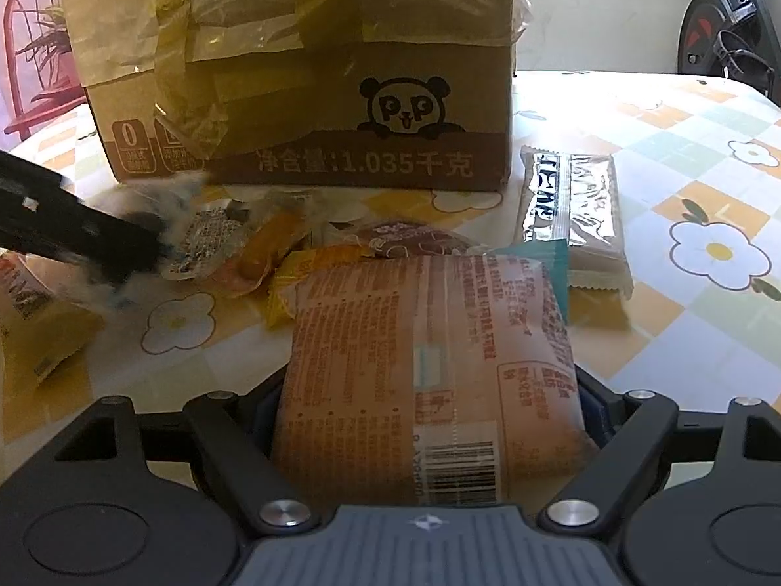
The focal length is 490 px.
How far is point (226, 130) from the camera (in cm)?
26.5
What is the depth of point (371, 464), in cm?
9.2
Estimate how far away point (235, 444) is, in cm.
7.3
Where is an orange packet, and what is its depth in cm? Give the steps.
Position in the image: (432, 368)
Edges: (284, 379), (576, 381)
Apparent size = sqrt((576 - 284)^2 + (381 - 379)^2) = 292 px
True size: about 6.6 cm
Depth = focal length * true size / apparent size = 490 * 6.6 / 292 = 11.1 cm
